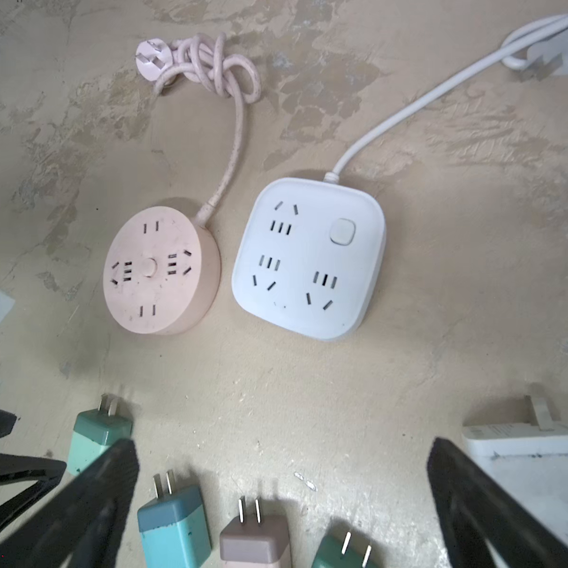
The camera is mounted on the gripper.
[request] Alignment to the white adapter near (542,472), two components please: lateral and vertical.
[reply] 0.127m to the right, then 0.060m down
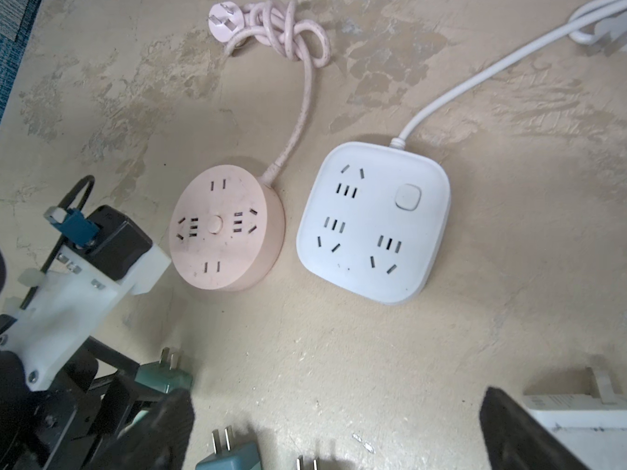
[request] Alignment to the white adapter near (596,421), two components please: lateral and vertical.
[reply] 0.130m to the right, then 0.061m down
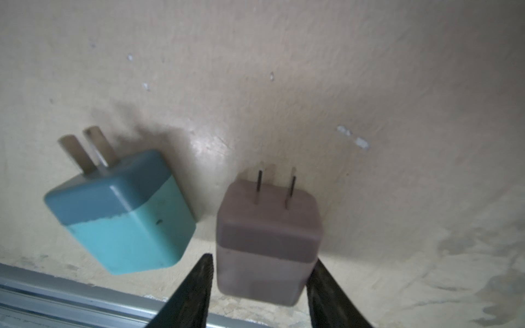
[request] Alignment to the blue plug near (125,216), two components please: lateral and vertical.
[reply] 0.050m to the left, then 0.039m up
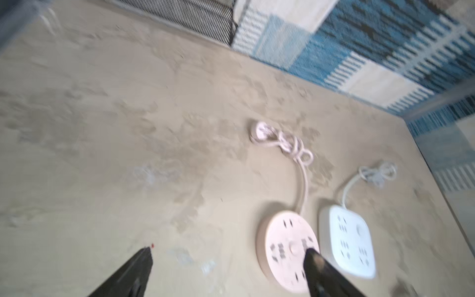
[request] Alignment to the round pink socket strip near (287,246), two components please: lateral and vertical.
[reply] 0.093m to the right, then 0.158m down
